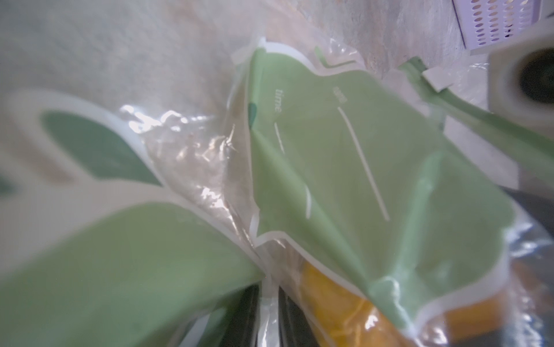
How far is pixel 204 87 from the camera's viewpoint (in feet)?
0.230

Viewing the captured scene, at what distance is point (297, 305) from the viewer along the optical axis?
7.5 cm

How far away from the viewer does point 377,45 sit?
0.153m

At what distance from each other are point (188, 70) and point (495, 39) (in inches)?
21.03

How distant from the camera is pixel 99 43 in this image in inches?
2.07

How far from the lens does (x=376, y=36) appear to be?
150 mm

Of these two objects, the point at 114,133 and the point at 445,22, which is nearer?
the point at 114,133

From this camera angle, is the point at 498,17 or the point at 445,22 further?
the point at 498,17

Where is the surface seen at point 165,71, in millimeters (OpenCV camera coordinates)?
(-34, -33, 63)

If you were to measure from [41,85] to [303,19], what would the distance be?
99mm

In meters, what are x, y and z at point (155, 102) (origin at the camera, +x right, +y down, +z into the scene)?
(-0.037, -0.023, 0.062)

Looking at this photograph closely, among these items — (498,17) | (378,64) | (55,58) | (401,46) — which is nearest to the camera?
(55,58)

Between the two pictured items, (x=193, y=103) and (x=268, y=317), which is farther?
(x=268, y=317)

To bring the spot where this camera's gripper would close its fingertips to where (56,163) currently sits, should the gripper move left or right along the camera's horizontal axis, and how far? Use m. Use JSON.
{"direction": "left", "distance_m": 0.058}

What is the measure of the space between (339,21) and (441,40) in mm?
255

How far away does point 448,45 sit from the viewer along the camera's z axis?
285mm

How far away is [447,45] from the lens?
0.282 m

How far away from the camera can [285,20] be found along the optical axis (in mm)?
86

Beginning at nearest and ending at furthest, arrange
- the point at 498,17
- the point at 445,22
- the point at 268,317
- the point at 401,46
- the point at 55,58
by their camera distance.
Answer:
the point at 55,58 → the point at 268,317 → the point at 401,46 → the point at 445,22 → the point at 498,17

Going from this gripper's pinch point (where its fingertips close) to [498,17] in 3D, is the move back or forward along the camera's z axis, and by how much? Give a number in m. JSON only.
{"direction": "forward", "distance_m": 0.199}

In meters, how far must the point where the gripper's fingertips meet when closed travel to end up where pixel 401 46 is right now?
0.226

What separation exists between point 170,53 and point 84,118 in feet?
0.102

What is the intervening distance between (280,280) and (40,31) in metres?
0.108

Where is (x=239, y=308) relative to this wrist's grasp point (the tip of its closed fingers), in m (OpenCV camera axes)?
(-0.012, -0.005, -0.022)

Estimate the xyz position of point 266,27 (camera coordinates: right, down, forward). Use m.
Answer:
(-0.001, -0.060, 0.081)

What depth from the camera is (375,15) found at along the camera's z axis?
5.80 inches

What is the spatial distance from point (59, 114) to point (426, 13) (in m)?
0.326
